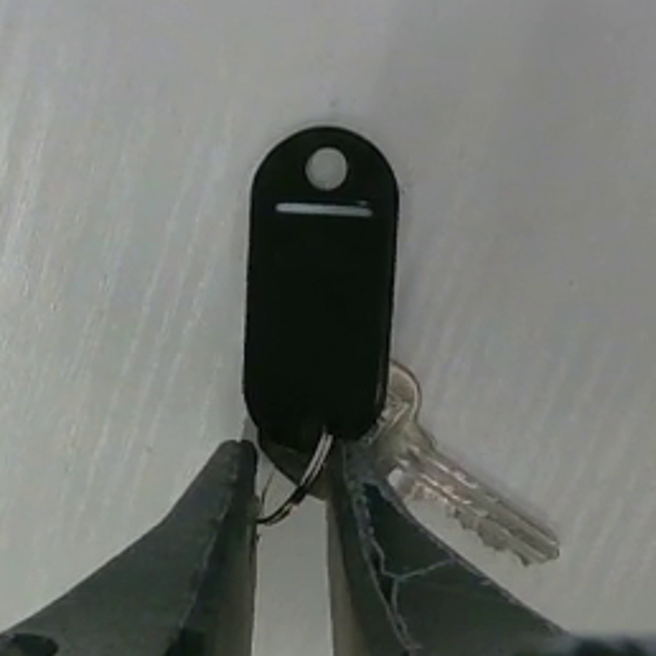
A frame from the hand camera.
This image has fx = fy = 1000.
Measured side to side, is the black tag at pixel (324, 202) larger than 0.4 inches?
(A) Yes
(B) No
(A) Yes
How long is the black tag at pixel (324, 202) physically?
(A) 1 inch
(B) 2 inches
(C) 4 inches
(B) 2 inches
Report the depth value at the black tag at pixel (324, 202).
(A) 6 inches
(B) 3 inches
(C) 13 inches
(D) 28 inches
(A) 6 inches
